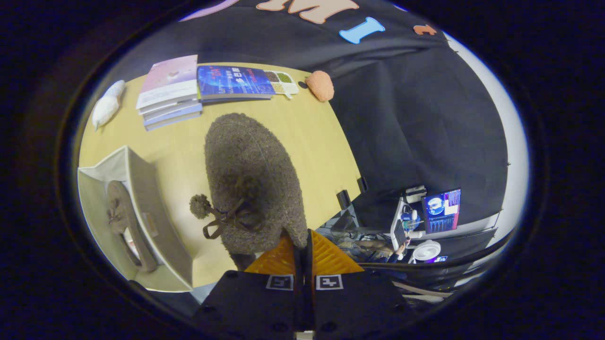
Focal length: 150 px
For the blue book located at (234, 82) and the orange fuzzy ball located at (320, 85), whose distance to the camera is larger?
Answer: the orange fuzzy ball
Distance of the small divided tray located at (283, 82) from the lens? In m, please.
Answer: 0.532 meters
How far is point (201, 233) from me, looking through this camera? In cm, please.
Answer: 27.0 centimeters
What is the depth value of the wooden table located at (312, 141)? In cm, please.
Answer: 57.0 centimeters
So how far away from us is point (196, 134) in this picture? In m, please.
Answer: 0.309 meters
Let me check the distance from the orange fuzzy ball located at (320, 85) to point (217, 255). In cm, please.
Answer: 80.1 centimeters
